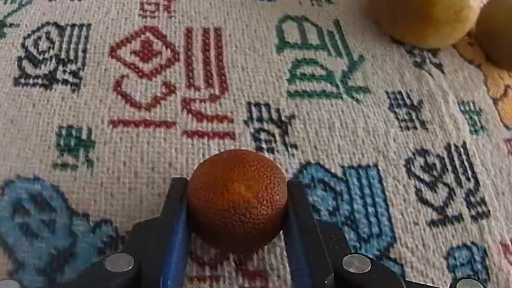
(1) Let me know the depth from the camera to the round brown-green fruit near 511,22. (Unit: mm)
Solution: That's 177 mm.
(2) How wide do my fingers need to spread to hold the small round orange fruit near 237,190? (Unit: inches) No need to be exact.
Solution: Roughly 1 in.
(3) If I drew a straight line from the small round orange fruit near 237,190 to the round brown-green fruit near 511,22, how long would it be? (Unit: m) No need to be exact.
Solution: roughly 0.19 m
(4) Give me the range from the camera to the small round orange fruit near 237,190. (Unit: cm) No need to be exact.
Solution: The small round orange fruit near 237,190 sits about 10 cm away.
